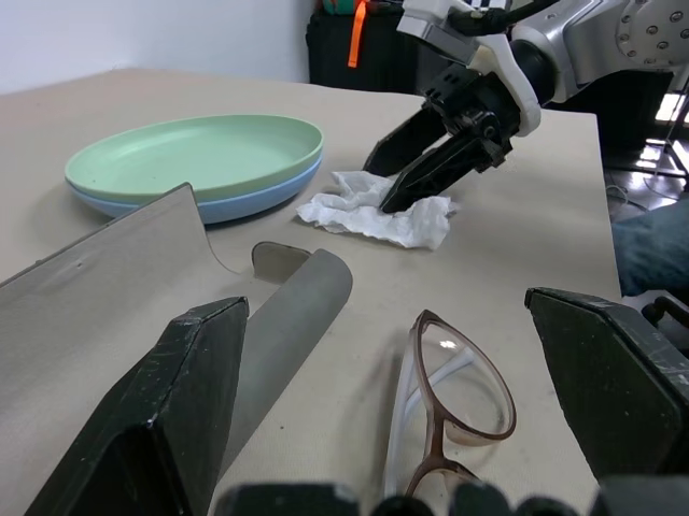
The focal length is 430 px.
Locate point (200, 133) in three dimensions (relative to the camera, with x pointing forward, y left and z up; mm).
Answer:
(398, 135, 120)

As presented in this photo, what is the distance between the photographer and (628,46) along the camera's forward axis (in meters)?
0.243

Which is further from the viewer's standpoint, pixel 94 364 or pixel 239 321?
pixel 94 364

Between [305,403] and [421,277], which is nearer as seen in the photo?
[305,403]

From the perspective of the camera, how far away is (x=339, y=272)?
203mm

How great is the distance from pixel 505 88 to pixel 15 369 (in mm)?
268

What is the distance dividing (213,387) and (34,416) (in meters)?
0.130

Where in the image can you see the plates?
[195,161]

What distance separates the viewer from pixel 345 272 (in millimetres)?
206

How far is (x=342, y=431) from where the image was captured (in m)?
0.160

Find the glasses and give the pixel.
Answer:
(452, 392)

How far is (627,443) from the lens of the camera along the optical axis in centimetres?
6.8

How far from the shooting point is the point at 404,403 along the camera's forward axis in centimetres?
16.0

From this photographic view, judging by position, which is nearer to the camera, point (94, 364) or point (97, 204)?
point (94, 364)

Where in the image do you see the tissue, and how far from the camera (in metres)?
(377, 210), 0.280 metres

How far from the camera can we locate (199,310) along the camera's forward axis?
3.50 inches

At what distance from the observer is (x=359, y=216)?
0.276m

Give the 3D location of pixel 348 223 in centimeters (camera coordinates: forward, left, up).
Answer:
(27.5, -0.2, 2.4)

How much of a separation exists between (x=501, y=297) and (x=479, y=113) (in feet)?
0.357

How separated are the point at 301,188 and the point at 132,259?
0.485ft
